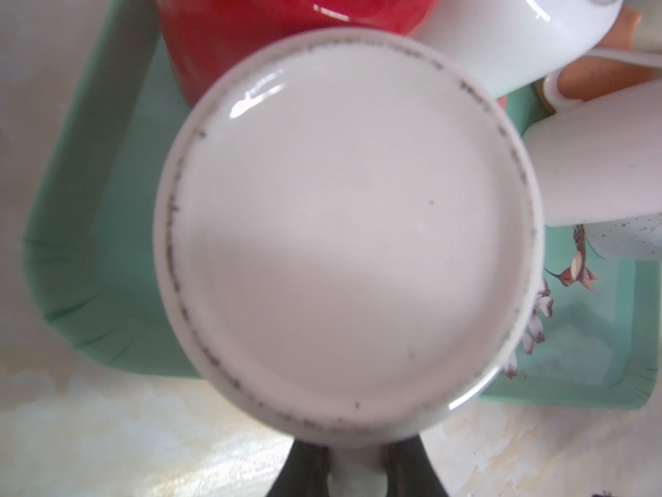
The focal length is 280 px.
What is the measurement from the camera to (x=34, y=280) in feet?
0.317

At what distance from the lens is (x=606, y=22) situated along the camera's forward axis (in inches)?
3.82

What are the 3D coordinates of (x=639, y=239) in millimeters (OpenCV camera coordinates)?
(246, -6, 203)

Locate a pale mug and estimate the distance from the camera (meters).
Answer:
(637, 150), 0.144 meters

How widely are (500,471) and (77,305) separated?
26.4cm

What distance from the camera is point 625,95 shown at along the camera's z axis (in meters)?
0.152

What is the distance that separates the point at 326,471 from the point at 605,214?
0.226 m

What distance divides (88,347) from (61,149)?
0.205 ft

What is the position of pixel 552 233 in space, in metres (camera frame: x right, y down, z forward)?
(0.186, -0.012, 0.220)

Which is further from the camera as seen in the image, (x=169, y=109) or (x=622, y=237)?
(x=622, y=237)

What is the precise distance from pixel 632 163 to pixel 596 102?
4.9 centimetres

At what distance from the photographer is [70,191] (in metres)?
0.103

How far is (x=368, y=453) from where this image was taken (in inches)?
2.49

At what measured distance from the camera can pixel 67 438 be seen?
4.49 inches

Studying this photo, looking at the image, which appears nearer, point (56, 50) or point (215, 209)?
point (215, 209)

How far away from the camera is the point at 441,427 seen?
0.583 feet

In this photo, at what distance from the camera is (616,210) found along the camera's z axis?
0.167 metres

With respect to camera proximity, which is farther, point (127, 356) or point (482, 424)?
point (482, 424)
